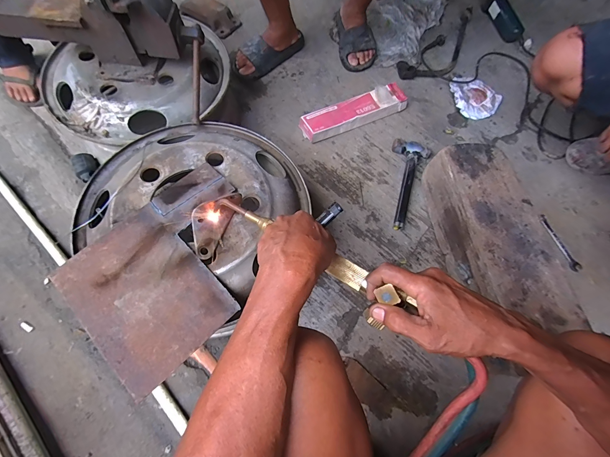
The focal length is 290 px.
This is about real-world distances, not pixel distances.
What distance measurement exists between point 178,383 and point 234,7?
1296 mm

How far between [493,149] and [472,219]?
0.716ft

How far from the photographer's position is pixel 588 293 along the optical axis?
763mm

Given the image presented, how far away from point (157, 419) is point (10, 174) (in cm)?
73.4

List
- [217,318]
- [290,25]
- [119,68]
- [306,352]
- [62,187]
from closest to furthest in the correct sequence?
1. [306,352]
2. [217,318]
3. [119,68]
4. [62,187]
5. [290,25]

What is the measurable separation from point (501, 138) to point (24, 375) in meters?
1.39

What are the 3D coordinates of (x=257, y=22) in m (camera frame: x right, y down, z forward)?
(-0.177, -0.757, 1.056)

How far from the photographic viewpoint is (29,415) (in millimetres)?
544

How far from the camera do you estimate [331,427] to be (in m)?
0.26

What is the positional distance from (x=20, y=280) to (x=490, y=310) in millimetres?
912

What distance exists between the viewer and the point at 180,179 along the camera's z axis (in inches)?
20.83

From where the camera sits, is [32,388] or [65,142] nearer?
[32,388]

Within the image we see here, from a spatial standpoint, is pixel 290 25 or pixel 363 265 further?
pixel 290 25

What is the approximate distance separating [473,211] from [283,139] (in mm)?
540

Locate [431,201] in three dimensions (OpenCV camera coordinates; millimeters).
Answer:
(333, -70, 776)

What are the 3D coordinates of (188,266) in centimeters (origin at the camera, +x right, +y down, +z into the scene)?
(-19.1, 6.3, 47.0)

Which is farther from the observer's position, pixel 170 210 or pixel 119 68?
pixel 119 68

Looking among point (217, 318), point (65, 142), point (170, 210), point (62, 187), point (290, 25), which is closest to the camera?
point (217, 318)

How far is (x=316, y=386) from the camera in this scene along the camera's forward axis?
26.2 centimetres

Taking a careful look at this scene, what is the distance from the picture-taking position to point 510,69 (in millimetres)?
1084

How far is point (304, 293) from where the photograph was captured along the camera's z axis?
268mm

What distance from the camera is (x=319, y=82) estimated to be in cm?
97.8

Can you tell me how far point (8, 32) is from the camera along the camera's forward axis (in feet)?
1.93
